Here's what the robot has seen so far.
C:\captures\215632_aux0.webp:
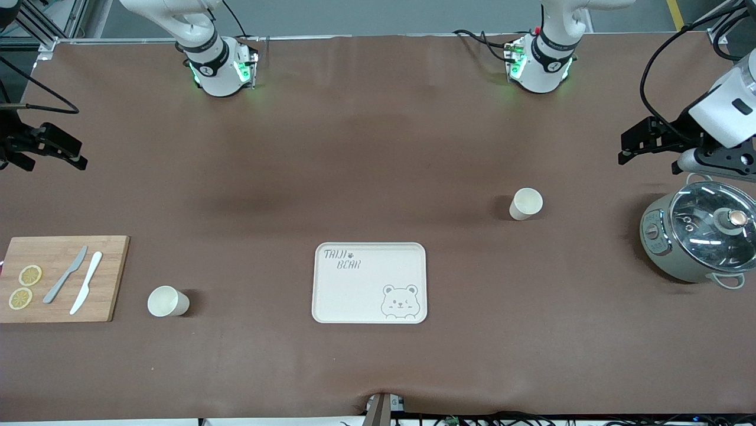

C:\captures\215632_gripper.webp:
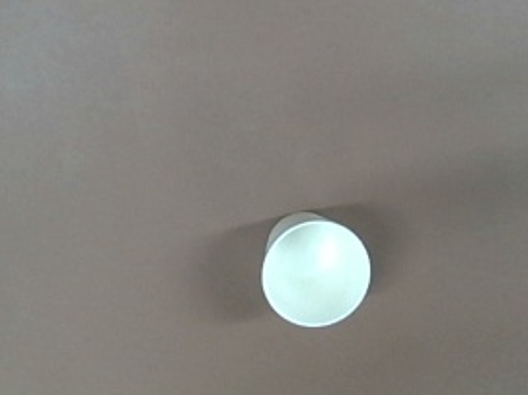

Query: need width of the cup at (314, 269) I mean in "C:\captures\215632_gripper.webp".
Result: 8 cm
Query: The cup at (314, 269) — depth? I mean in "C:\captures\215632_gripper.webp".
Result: 55 cm
